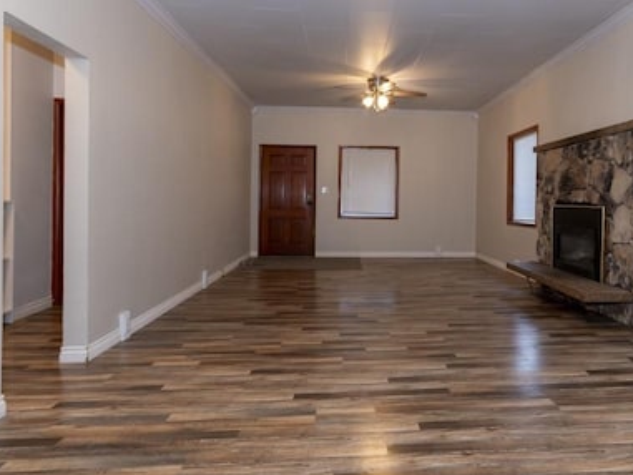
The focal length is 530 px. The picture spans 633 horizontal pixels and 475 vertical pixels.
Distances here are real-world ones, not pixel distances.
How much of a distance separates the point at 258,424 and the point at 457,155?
295 inches

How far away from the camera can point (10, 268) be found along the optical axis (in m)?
4.71

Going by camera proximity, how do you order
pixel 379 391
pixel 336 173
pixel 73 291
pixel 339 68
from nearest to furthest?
pixel 379 391
pixel 73 291
pixel 339 68
pixel 336 173

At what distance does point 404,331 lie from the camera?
13.7 feet

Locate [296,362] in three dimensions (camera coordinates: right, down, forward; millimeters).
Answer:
(-107, 777, 3457)

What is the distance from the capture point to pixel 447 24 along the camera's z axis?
4.47 metres

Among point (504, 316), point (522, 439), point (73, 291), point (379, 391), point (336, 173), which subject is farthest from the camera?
point (336, 173)

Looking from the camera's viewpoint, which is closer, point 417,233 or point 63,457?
point 63,457

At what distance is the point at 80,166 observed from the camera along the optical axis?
3.47 metres

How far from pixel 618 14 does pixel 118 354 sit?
4609mm

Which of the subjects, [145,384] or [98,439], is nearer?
[98,439]

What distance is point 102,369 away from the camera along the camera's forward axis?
3428mm

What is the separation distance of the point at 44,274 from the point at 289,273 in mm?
3045

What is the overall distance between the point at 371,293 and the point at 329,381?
283 cm

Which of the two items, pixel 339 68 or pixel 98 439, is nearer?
pixel 98 439

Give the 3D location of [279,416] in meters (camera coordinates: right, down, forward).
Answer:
(-0.16, 0.83, 2.63)

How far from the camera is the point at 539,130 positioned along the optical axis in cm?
613

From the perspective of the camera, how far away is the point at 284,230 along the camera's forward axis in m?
9.37

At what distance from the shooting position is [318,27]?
4717mm

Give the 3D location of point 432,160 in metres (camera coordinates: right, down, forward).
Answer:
(2.06, -1.37, 9.12)

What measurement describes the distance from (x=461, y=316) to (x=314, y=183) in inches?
199

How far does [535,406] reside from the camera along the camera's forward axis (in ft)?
8.54

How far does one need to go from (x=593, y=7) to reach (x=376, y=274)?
4.29 metres
